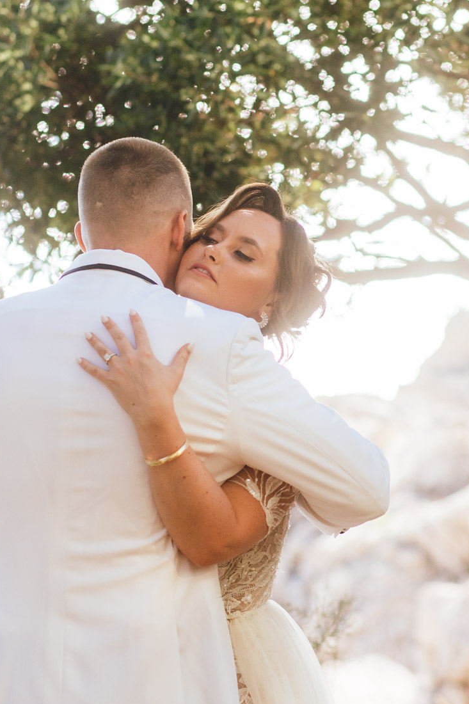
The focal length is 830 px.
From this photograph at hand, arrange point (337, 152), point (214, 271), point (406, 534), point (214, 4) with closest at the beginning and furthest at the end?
1. point (214, 271)
2. point (214, 4)
3. point (337, 152)
4. point (406, 534)

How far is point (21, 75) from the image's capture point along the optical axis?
13.2 feet

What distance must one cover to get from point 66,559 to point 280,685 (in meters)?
0.86

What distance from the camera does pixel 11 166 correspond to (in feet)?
14.3

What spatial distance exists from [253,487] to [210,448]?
166 mm

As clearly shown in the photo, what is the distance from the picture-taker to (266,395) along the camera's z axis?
5.99 feet

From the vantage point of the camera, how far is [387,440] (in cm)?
3131

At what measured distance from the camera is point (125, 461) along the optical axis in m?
1.72

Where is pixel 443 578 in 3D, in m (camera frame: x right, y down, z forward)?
(6.06, 6.59, 23.55)

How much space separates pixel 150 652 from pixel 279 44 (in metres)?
3.13

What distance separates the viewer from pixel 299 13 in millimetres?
4062

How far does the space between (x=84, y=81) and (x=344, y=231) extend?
1798 millimetres

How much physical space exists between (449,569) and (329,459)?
76.7 feet

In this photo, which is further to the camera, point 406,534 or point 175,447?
point 406,534

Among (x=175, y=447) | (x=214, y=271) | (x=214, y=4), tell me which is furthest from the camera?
(x=214, y=4)

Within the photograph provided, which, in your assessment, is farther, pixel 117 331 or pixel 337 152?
pixel 337 152

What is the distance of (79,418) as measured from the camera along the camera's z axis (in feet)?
5.66

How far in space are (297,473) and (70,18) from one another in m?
3.12

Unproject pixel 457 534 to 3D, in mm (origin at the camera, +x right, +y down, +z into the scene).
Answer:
(6468, 5273, 23542)

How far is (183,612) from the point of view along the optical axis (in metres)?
1.76

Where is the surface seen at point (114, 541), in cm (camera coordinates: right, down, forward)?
(-25, 39, 168)

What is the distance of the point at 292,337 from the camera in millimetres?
3108

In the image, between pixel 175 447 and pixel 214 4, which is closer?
pixel 175 447
